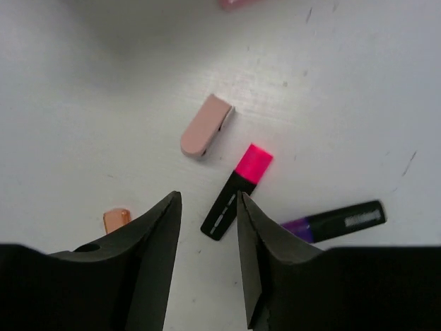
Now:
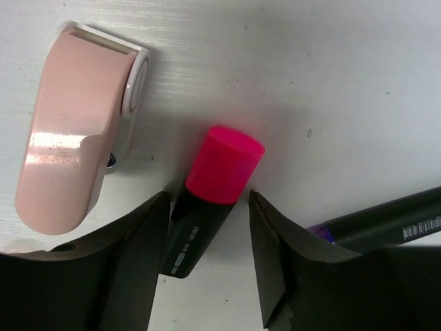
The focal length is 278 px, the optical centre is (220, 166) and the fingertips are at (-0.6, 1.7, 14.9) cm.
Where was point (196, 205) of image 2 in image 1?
[237, 179]
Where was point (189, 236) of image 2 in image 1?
[228, 201]
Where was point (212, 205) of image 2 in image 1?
[245, 180]
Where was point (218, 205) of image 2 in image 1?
[248, 181]
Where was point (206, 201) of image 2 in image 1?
[243, 178]
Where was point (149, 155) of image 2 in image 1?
[219, 156]
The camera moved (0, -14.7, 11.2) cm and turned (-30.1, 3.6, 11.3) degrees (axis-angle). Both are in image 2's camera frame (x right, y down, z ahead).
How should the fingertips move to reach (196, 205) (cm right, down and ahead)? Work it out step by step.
Same point in image 1: (237, 179)
Lens distortion: small
Without the rotation = (237, 179) rotated by (30.1, -3.6, -11.3) degrees = (207, 21)
Shift in y = 21 − 205 = -184 px
Pixels from centre = 21 − 166 = -145 px
Depth = (focal length × move down − pixels from centre × move ahead) ÷ shift = (278 × (-14.7) − (-145) × 11.2) ÷ (-184) = (-4086.6 − (-1624)) ÷ (-184) = -2462.6 ÷ (-184) = 13.4 cm
Right of the camera = (x − centre x) × depth ÷ focal length = (196 − 220) × 13.4 ÷ 278 = -1.2 cm
Down from the camera = (y − centre y) × depth ÷ focal length = (205 − 166) × 13.4 ÷ 278 = 1.9 cm
Offset = (right, down, depth) − fingertips = (-1.2, 1.9, 13.4) − (-0.6, 1.7, 14.9) = (-0.6, 0.2, -1.5) cm
Between the fingers? maybe
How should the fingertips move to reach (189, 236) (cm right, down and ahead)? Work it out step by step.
Same point in image 1: (228, 201)
Lens distortion: small
Without the rotation = (228, 201) rotated by (30.1, -3.6, -11.3) degrees = (202, 49)
Shift in y = 49 − 236 = -187 px
Pixels from centre = 49 − 166 = -117 px
Depth = (focal length × move down − pixels from centre × move ahead) ÷ shift = (278 × (-14.7) − (-117) × 11.2) ÷ (-187) = (-4086.6 − (-1310.4)) ÷ (-187) = -2776.2 ÷ (-187) = 14.8 cm
Right of the camera = (x − centre x) × depth ÷ focal length = (189 − 220) × 14.8 ÷ 278 = -1.7 cm
Down from the camera = (y − centre y) × depth ÷ focal length = (236 − 166) × 14.8 ÷ 278 = 3.7 cm
Offset = (right, down, depth) − fingertips = (-1.7, 3.7, 14.8) − (-0.6, 1.7, 14.9) = (-1.1, 2.0, -0.1) cm
Between the fingers? maybe
